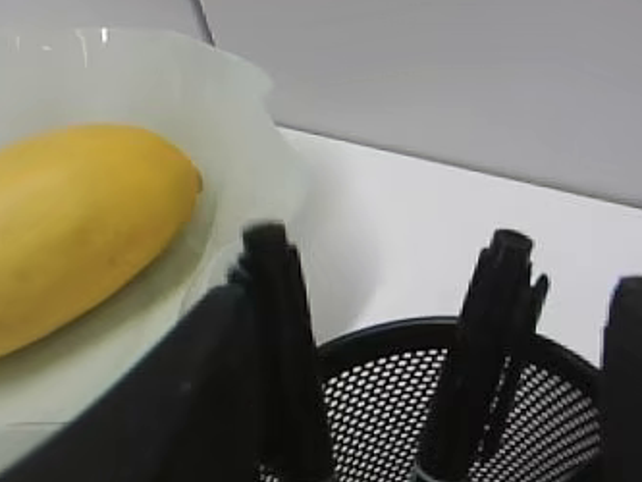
depth of pixel column 428, row 199
Round it. approximately 35 centimeters
Is it pixel column 6, row 270 or pixel column 184, row 87 that's farther from the camera? pixel column 184, row 87
camera to pixel column 629, row 101 distance pls
Round it. approximately 29 centimeters
Can you tell how far pixel column 193, row 74 is from the camera? Round it. approximately 36 centimeters
Not the pixel distance, the real one: how far is pixel column 184, row 87 from pixel column 6, row 270? Round it. approximately 10 centimeters
